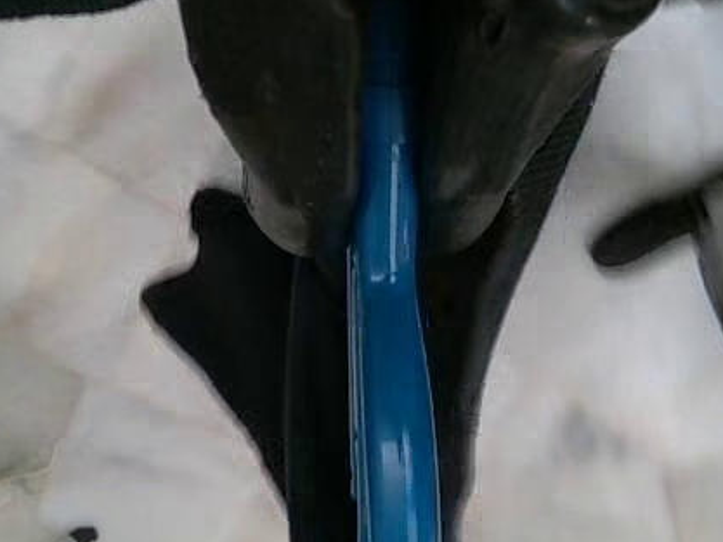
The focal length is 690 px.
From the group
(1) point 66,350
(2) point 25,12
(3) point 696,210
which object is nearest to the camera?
(2) point 25,12

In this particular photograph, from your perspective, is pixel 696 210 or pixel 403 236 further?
pixel 696 210

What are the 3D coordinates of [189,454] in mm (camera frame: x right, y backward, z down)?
(-235, -921, 251)

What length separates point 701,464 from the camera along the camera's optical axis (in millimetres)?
884

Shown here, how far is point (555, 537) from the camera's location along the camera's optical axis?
93.3 centimetres

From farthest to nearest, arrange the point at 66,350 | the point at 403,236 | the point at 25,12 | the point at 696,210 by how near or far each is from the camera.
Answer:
the point at 66,350, the point at 696,210, the point at 25,12, the point at 403,236

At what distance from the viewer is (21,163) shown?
0.817 metres

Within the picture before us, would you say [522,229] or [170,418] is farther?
[170,418]

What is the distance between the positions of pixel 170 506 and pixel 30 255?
39.5cm

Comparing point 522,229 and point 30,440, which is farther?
point 30,440

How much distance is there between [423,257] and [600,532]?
0.965 meters

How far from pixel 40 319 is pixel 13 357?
7.3cm

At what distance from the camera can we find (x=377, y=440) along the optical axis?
2.98 inches

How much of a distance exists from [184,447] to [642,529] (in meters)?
0.620

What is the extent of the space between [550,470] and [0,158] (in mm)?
792

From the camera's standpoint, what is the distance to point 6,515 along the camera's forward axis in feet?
3.147

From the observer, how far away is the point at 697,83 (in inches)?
29.18

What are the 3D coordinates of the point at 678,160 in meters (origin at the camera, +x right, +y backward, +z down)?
(0.335, -0.762, -0.117)

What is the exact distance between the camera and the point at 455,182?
2.91 inches

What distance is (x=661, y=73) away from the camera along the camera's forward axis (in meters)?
0.740

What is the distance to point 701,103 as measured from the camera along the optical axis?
0.746 metres

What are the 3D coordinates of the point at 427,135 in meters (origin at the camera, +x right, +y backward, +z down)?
(0.007, -0.073, -0.014)

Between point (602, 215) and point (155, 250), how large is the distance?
52.2 centimetres
